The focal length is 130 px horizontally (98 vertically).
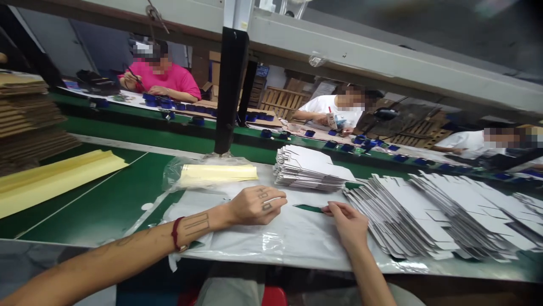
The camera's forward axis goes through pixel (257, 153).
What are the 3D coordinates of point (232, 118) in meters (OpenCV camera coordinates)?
(-0.065, -0.119, 0.343)

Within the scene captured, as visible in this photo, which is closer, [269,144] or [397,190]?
[397,190]

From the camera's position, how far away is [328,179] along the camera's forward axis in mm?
369

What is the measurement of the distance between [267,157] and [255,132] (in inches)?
8.75

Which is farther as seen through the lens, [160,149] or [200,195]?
[160,149]

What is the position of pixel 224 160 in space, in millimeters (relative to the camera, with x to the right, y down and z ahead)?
(-109, 27, 447)

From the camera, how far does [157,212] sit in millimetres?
285

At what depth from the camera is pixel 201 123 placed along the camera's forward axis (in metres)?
0.713

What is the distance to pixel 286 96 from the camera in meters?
2.946

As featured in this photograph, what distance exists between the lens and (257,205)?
225 mm

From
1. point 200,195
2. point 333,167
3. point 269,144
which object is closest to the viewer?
point 200,195

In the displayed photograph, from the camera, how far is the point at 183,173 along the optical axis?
374 mm

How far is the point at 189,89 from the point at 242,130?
0.735 metres

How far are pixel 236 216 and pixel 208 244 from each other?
0.098 m

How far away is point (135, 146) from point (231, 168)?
0.359 m

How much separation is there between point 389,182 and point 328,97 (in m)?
0.968

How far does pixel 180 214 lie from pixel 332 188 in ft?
1.323

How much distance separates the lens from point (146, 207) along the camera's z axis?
0.290 m

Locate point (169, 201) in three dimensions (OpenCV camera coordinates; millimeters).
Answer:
(-207, 146, 312)

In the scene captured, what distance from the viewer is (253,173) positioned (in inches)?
16.69

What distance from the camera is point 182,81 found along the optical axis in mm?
1023

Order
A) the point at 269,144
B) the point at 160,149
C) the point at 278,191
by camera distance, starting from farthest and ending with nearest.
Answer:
the point at 269,144
the point at 160,149
the point at 278,191

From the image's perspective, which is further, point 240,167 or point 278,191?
point 240,167
